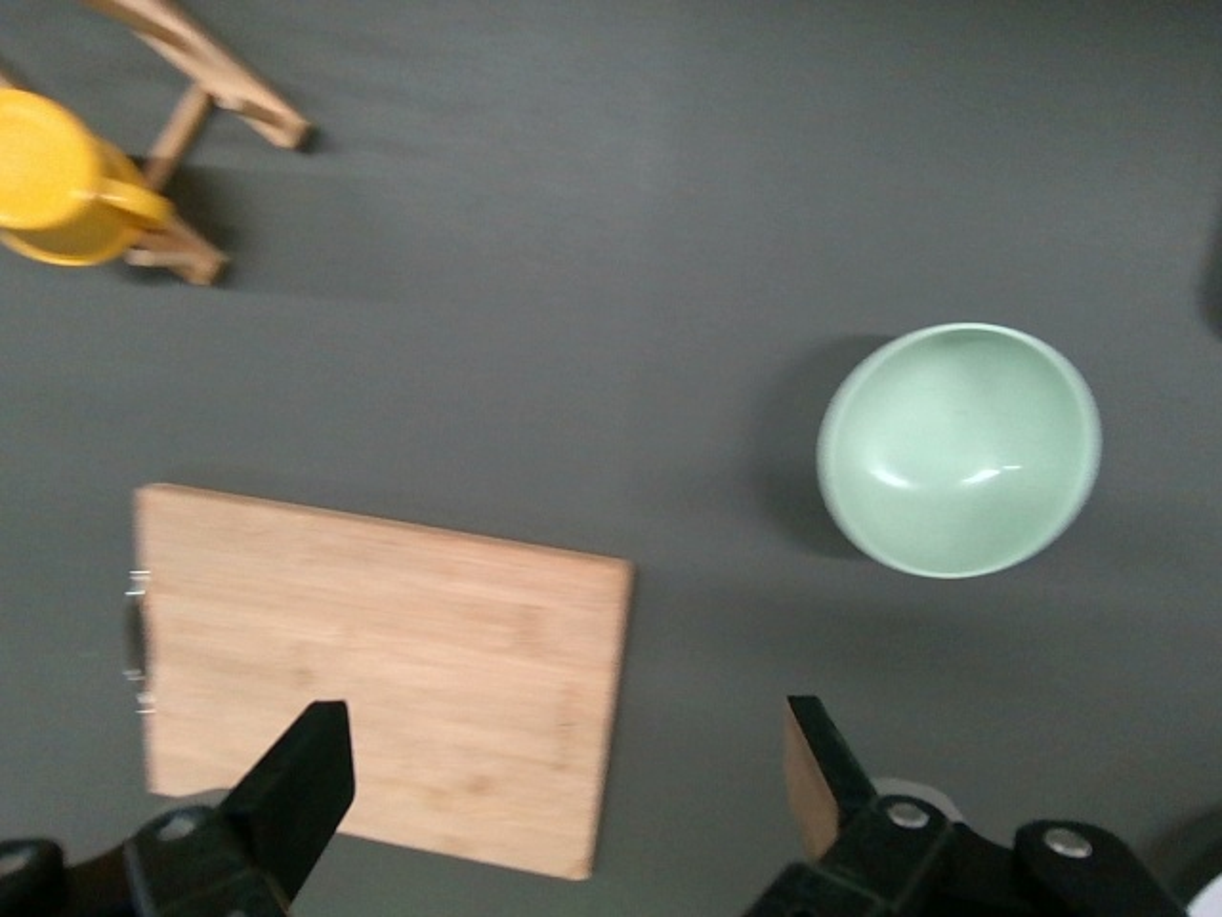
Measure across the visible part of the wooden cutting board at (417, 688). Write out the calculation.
Real span ≈ 33.2 cm
Edge pixels: (148, 644), (611, 721)
Span in the image = √((611 − 148)² + (721 − 644)²) = 469 px
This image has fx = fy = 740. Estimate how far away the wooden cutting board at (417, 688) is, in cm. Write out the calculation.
Distance = focal length × real span ÷ span in the image = 740 × 33.2 ÷ 469 = 52.4 cm
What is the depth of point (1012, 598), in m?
0.447
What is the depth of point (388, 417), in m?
0.470
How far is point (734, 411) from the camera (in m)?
0.443
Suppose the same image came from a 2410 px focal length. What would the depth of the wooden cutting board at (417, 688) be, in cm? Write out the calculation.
Distance = focal length × real span ÷ span in the image = 2410 × 33.2 ÷ 469 = 170.6 cm
